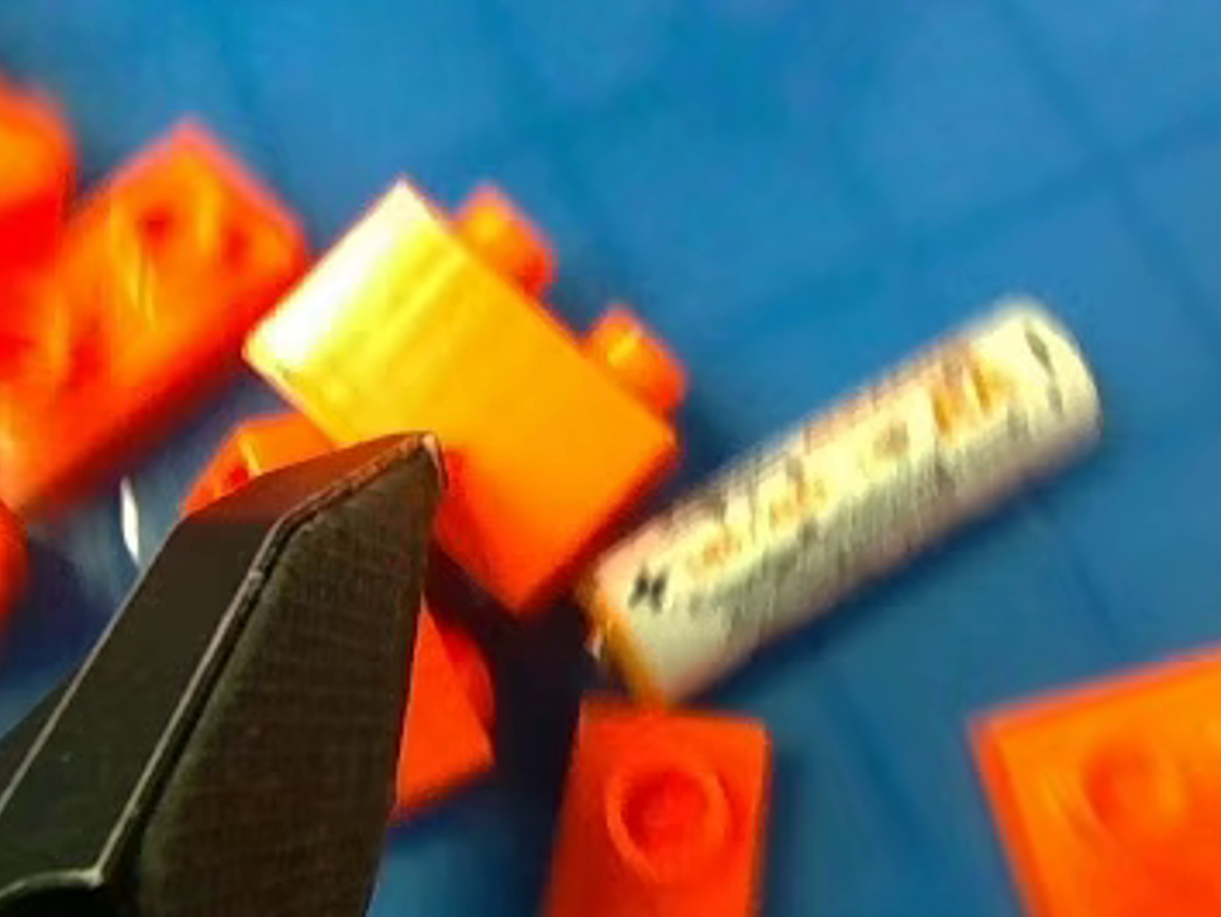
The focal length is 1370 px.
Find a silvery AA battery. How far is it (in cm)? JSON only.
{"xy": [812, 515], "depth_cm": 10.9}
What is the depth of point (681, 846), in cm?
10.4
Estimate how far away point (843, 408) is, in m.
0.127
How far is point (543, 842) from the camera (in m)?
0.109
